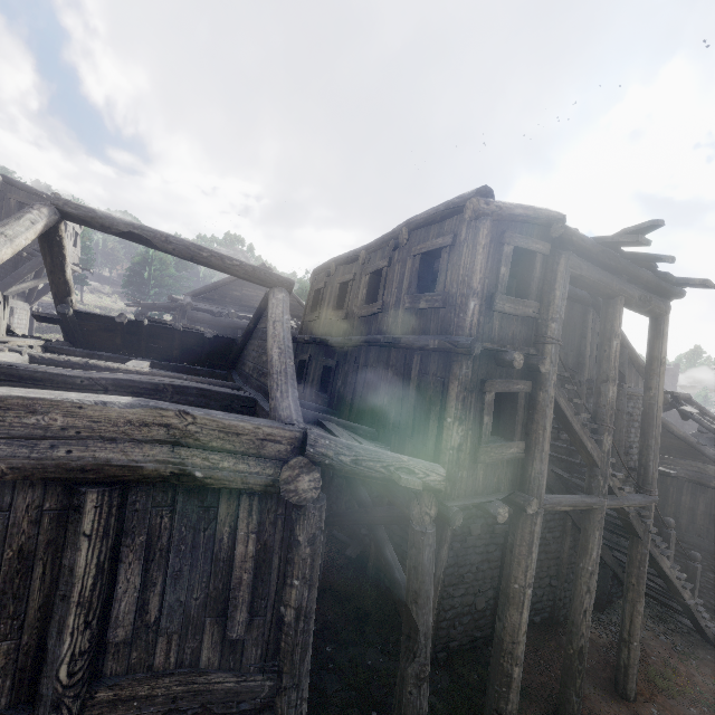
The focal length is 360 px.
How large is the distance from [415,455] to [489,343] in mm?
2577

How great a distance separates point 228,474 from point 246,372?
536 centimetres

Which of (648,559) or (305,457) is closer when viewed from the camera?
(305,457)

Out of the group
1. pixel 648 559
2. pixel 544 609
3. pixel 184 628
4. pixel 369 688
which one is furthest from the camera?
pixel 544 609

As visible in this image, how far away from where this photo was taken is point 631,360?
12.8m

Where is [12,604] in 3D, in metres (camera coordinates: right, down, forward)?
(-3.34, 2.40, 3.46)

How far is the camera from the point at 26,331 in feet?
70.3

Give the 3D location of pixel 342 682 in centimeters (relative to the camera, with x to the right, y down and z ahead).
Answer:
(-33, 704, 776)

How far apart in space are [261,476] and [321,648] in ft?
22.2

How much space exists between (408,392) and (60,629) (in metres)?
5.96

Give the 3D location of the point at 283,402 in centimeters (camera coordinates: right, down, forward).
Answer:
(-107, 65, 516)

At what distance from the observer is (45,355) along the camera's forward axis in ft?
23.2

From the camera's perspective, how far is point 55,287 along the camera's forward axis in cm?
877

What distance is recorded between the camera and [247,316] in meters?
20.2

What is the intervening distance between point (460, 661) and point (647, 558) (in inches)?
215

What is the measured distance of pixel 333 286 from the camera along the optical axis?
40.7ft

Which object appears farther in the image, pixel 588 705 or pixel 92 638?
pixel 588 705

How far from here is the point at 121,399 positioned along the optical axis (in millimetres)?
3986

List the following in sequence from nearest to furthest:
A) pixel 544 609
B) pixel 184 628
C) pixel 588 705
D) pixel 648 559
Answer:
pixel 184 628
pixel 588 705
pixel 648 559
pixel 544 609

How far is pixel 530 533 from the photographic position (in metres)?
7.03

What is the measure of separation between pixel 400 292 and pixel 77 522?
695 cm

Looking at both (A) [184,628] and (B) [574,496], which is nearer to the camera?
(A) [184,628]

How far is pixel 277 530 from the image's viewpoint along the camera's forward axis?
14.8 feet
